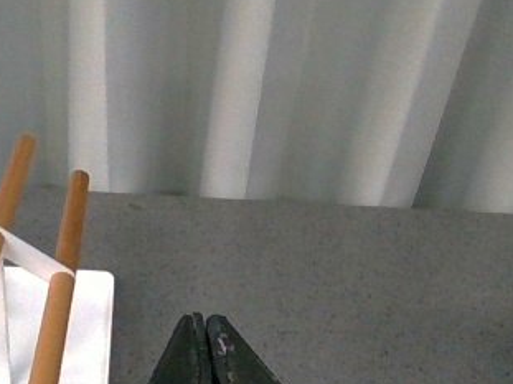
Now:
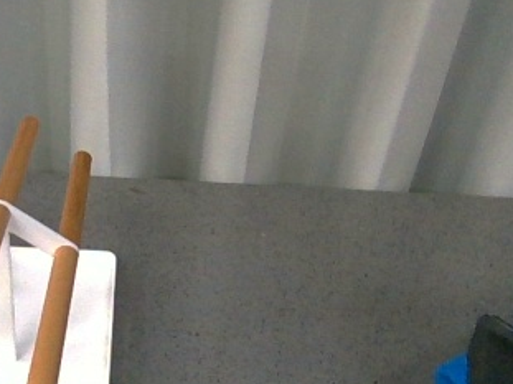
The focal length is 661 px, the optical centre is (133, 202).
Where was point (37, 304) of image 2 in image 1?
[32, 330]
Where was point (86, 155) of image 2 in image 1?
[83, 174]
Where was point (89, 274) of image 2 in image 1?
[87, 295]
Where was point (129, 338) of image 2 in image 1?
[127, 363]
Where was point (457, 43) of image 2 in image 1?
[463, 58]
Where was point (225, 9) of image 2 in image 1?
[226, 23]
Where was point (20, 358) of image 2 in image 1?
out of view
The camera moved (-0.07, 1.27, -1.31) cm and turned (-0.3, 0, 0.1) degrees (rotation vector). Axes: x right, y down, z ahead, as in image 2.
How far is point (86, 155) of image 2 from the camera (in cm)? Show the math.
Match in image 1: (83, 174)
Lens distortion: small
Without the rotation = (83, 174) rotated by (0.3, 0, -0.1) degrees = (83, 171)
Parallax in y = 171 - 155 = 16 px
Pixels from centre = 171 - 202 = -31 px
Depth = (focal length × move down - pixels from centre × move ahead) / parallax = (661 × 1.27 - (-31) × (-1.31)) / 16 = (839.47 - 40.61) / 16 = 798.86 / 16 = 49.9 cm
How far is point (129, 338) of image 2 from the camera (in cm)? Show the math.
Match in image 1: (127, 363)
Lens distortion: small
Without the rotation = (127, 363) rotated by (0.3, 0, -0.1) degrees = (127, 359)
Parallax in y = 359 - 338 = 21 px
Pixels from centre = 359 - 202 = 157 px
Depth = (focal length × move down - pixels from centre × move ahead) / parallax = (661 × 1.27 - 157 × (-1.31)) / 21 = (839.47 - (-205.67)) / 21 = 1045.14 / 21 = 49.8 cm
